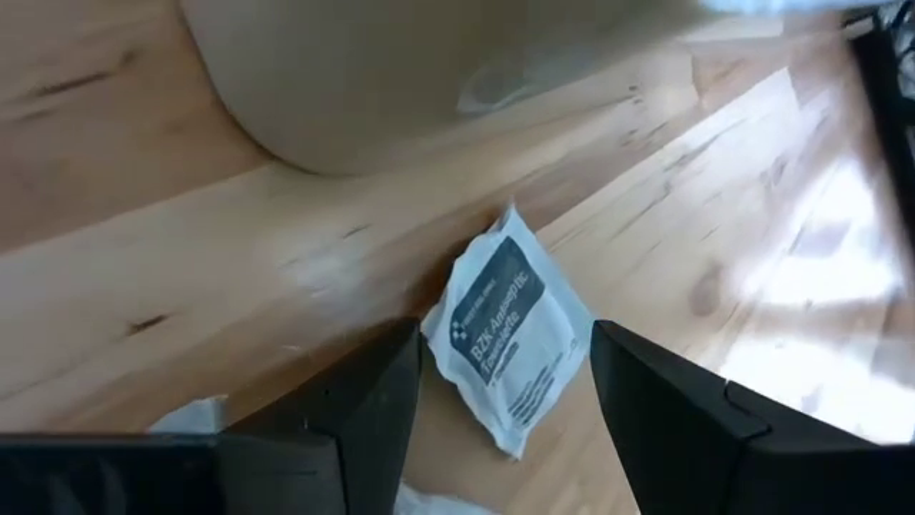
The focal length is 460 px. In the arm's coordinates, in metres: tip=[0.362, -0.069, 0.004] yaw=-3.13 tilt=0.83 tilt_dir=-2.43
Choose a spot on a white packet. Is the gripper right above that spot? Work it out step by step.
White packet: at (509, 321)
Spot straight below the gripper: (503, 341)
Error right in the picture ≈ 0.001 m
Error up in the picture ≈ 0.005 m
Picture right, in the arm's axes = (cos(yaw), sin(yaw)) = (cos(-3.13), sin(-3.13)) = (-1.000, -0.012)
Picture up, in the arm's axes = (-sin(yaw), cos(yaw)) = (0.012, -1.000)
Move = error right * picture right + error up * picture up = 0.001 * (-1.000, -0.012) + 0.005 * (0.012, -1.000) = (-0.001, -0.005) m
New position = tip + move = (0.362, -0.069) + (-0.001, -0.005) = (0.361, -0.074) m
Length of the move = sqrt((-0.001)^2 + (-0.005)^2) = 0.005 m
Lined up (within 0.02 m)? 0.005 < 0.02, so yes
